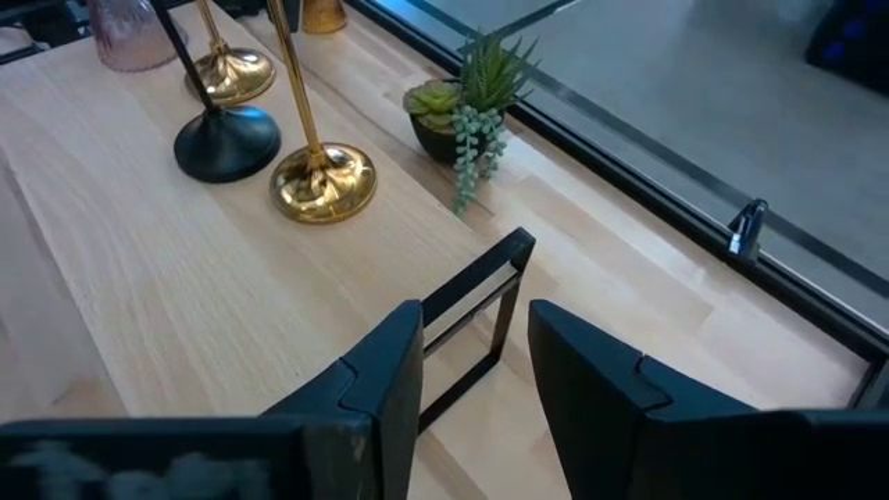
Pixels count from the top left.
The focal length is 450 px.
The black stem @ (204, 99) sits 26.7 cm from the gripper's fingertips.
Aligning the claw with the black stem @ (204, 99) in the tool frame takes 16.4 cm left and 4.3 cm up.
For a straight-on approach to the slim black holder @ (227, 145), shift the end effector 15.0 cm left and 1.5 cm up.
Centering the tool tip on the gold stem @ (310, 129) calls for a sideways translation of 8.7 cm left.
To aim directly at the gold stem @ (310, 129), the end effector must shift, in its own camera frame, up.
